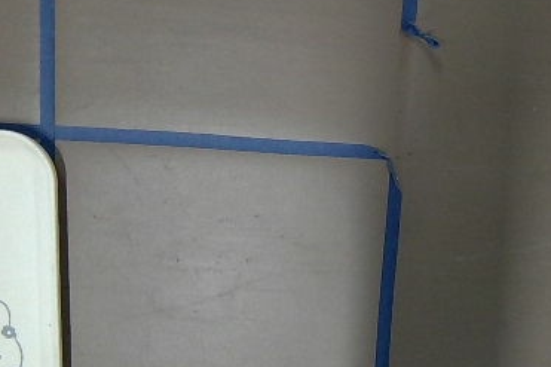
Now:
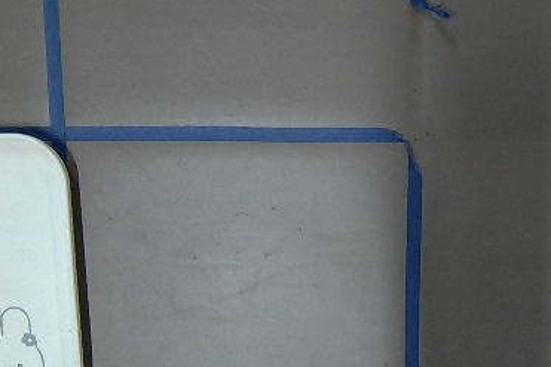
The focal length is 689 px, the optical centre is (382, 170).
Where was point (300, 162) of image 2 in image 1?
[286, 173]
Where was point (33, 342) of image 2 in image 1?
[12, 334]
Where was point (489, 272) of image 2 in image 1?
[460, 287]
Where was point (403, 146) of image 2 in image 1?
[385, 163]
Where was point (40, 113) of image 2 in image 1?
[31, 111]
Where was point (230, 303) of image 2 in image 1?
[210, 305]
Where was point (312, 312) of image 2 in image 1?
[289, 317]
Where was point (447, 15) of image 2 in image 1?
[436, 43]
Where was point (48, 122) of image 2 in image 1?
[38, 120]
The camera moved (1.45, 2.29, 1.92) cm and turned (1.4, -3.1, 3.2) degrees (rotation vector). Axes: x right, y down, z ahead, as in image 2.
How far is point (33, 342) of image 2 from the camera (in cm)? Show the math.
Match in image 1: (12, 334)
Lens distortion: small
With the camera's turn undone = (12, 334) rotated by (-1.4, 3.1, -3.2) degrees = (66, 366)
Disparity in x = 66 - 33 = 33 px
Pixels from centre = 66 - 382 = -316 px
Depth = (focal length × move right - pixels from centre × move ahead) / disparity = (689 × 1.45 - (-316) × 1.92) / 33 = (999.05 - (-606.72)) / 33 = 1605.77 / 33 = 48.7 cm
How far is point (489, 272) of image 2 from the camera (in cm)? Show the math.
Match in image 1: (460, 287)
Lens distortion: small
With the camera's turn undone = (460, 287) rotated by (-1.4, 3.1, -3.2) degrees = (505, 300)
Disparity in y = 300 - 272 = 28 px
Pixels from centre = 300 - 170 = 130 px
Depth = (focal length × move down - pixels from centre × move ahead) / disparity = (689 × 2.29 - 130 × 1.92) / 28 = (1577.81 - 249.6) / 28 = 1328.21 / 28 = 47.4 cm
